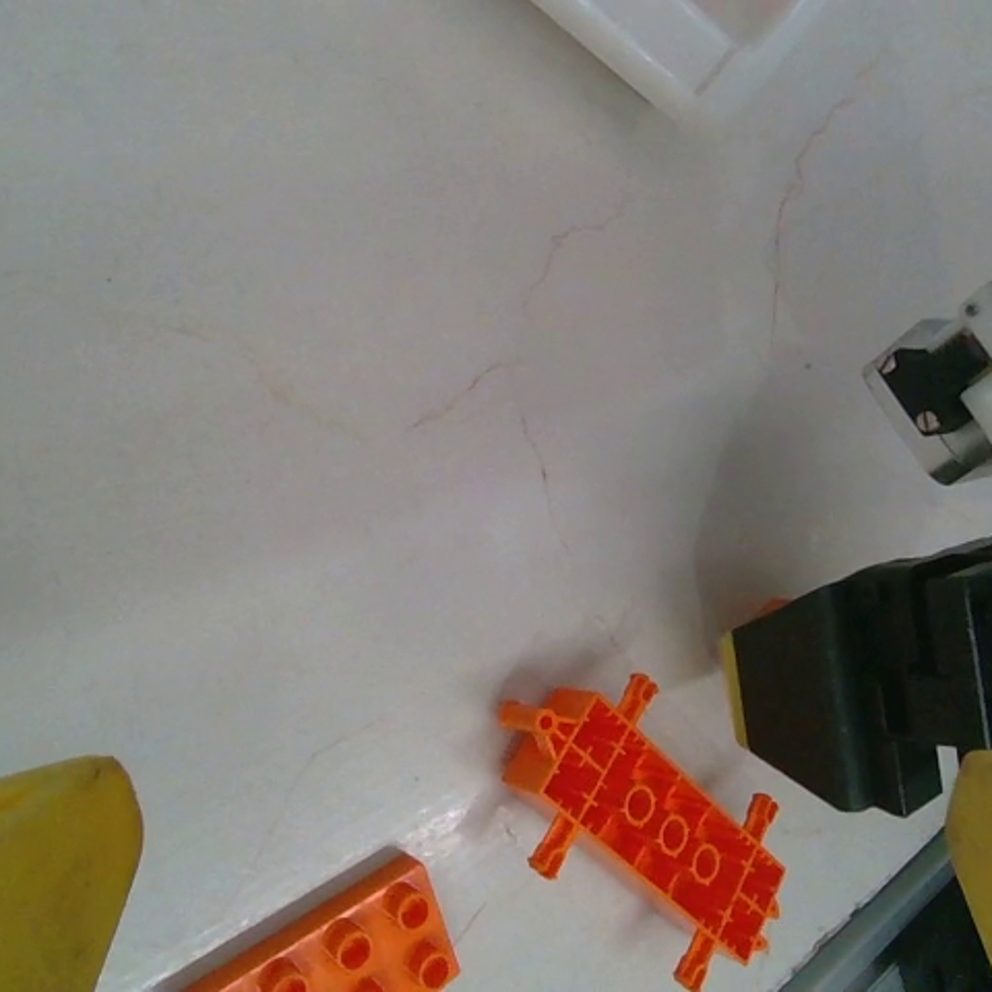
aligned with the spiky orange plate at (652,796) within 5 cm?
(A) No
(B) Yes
A
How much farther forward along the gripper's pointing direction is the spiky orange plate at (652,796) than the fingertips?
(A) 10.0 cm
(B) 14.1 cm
A
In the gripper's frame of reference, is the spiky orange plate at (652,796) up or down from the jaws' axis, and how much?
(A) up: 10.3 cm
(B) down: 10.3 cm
B
